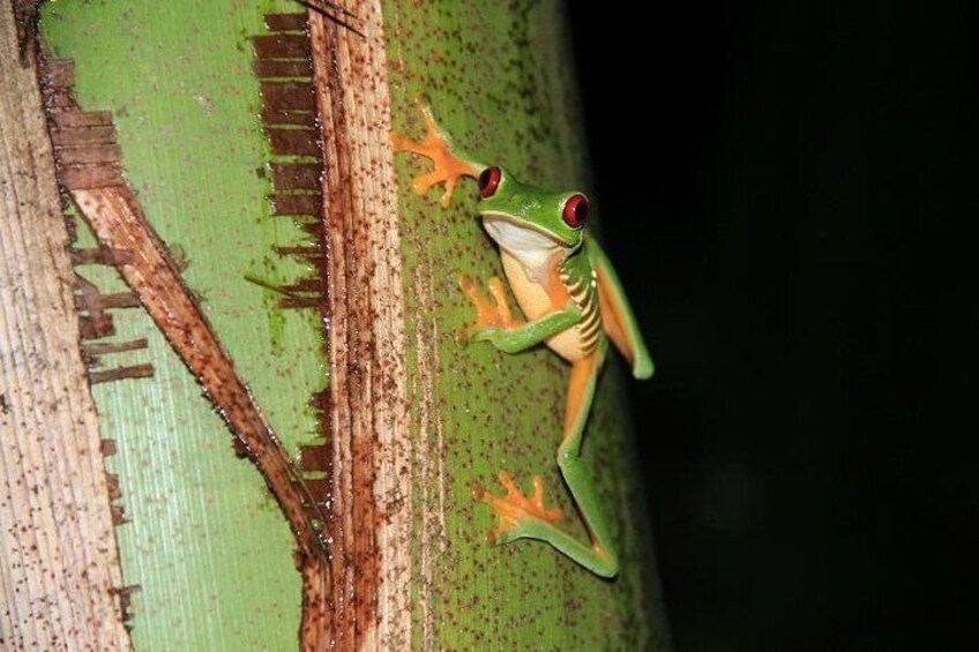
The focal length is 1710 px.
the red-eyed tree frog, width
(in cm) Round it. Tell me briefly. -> The estimated width of the red-eyed tree frog is 3cm.
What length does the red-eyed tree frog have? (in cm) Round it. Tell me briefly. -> Physically, the red-eyed tree frog is about 9cm in length.
